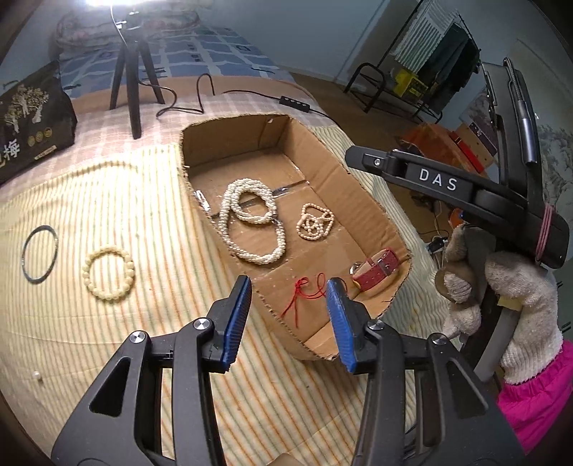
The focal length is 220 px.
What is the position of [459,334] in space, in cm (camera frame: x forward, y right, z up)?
(11.4, 13.1, -8.2)

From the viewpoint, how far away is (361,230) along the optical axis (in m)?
0.272

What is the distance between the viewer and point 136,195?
211 mm

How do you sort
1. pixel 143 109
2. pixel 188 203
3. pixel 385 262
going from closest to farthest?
pixel 385 262, pixel 188 203, pixel 143 109

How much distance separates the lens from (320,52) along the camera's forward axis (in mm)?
1463

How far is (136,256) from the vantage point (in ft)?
0.591

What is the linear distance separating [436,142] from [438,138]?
33mm

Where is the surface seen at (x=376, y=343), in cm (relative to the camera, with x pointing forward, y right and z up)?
(6.6, 3.2, -4.2)

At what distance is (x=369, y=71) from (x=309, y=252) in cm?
210.0

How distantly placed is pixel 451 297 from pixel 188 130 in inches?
11.25

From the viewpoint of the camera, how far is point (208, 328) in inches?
2.73

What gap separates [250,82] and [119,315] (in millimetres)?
533

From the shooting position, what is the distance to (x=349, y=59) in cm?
158.5

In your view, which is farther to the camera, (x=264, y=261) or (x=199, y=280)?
(x=264, y=261)

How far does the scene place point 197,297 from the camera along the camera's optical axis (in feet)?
0.607

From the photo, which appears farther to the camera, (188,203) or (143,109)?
(143,109)

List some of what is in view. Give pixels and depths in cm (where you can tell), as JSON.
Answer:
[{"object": "small pearl strand", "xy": [315, 222]}, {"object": "black bag", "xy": [29, 118]}, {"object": "red watch", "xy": [375, 265], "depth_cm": 20.5}, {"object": "cream bead bracelet", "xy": [109, 272]}, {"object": "red cord", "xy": [299, 287]}, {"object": "dark bangle", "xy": [39, 254]}]

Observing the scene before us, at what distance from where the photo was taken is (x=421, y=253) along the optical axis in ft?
1.106
